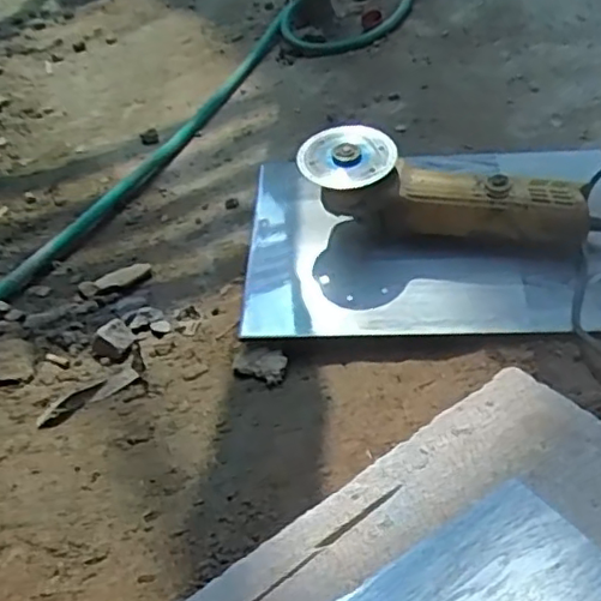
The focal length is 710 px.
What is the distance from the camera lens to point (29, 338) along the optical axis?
0.76 meters

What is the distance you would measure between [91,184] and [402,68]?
55.2cm

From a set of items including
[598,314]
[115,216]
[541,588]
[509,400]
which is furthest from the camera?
[115,216]

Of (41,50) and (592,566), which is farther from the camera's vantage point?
(41,50)

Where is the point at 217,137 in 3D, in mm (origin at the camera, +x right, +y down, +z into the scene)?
(-130, -256, 1131)

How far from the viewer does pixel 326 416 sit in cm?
62.3

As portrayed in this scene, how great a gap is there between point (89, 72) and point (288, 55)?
0.41 meters

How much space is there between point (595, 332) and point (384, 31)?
2.962 feet

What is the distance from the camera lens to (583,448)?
0.47 metres

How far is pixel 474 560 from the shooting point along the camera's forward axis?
1.304 ft

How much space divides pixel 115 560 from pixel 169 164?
0.68 meters

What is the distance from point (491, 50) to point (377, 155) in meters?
0.64

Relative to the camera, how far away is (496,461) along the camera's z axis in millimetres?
468

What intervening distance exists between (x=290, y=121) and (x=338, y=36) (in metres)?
0.35

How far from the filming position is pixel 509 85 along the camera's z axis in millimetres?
1109

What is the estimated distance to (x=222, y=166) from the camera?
3.465 ft

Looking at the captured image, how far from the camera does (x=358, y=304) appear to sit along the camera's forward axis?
2.315 feet

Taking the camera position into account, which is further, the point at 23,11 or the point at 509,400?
the point at 23,11

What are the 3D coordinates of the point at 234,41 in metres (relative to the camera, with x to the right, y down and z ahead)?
(-0.136, -0.533, 1.487)

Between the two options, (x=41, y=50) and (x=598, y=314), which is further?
(x=41, y=50)

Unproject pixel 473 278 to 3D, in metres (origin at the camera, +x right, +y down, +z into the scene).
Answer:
(0.171, -0.021, 0.705)

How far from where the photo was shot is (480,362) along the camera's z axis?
656mm

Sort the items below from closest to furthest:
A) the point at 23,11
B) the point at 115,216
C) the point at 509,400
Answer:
the point at 509,400
the point at 115,216
the point at 23,11
